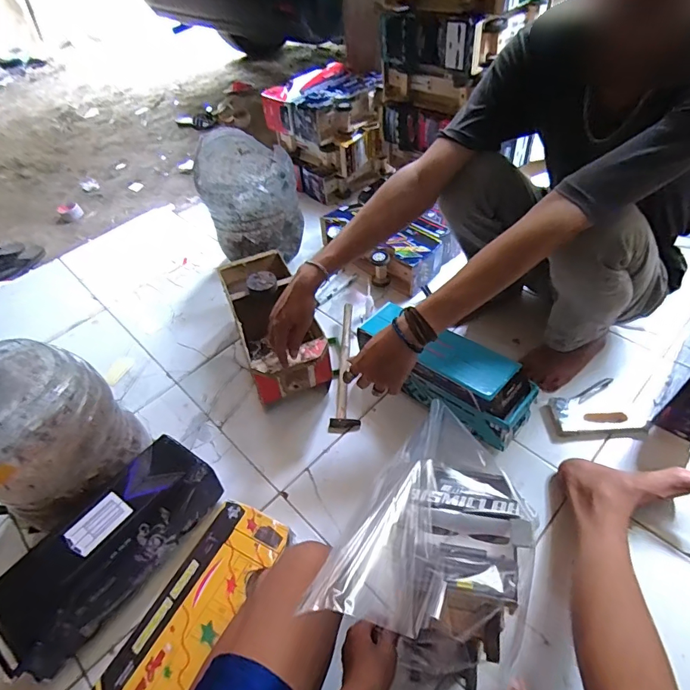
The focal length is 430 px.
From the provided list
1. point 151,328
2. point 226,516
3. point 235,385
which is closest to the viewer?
point 226,516

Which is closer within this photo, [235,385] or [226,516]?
[226,516]

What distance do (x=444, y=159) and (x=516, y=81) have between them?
155 millimetres

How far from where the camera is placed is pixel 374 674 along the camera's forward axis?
50.1cm

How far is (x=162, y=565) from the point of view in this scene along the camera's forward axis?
758 millimetres

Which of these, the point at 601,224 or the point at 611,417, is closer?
the point at 601,224

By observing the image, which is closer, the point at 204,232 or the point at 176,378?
the point at 176,378

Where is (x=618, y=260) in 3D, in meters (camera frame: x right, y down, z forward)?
(0.386, -0.120, 0.612)

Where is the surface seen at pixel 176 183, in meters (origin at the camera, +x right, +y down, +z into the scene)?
(-0.695, -0.665, 1.786)

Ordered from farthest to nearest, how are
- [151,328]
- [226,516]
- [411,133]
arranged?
[411,133], [151,328], [226,516]

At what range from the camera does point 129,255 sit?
137.5cm

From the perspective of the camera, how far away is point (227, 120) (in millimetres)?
2051

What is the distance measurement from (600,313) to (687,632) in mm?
496

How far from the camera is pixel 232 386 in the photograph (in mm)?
1017

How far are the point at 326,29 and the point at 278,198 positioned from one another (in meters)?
1.081

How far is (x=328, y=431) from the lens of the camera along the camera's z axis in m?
0.920

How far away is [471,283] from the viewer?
587 millimetres

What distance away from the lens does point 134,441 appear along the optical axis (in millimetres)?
811

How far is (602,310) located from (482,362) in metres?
0.214

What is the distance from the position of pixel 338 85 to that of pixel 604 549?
1405 millimetres

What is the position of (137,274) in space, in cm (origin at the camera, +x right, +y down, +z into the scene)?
(-63.6, -21.4, 132.9)

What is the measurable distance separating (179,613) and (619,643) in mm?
574

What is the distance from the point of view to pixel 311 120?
128.9 cm
